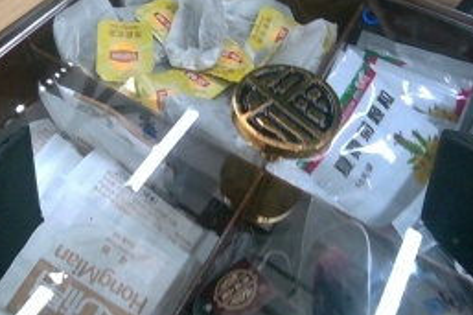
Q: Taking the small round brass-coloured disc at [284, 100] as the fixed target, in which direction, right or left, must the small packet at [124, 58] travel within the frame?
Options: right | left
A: right
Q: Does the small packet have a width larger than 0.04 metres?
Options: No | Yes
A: No
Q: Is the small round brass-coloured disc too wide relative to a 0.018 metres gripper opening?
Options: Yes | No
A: Yes
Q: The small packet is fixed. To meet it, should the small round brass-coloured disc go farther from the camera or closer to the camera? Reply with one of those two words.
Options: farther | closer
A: farther
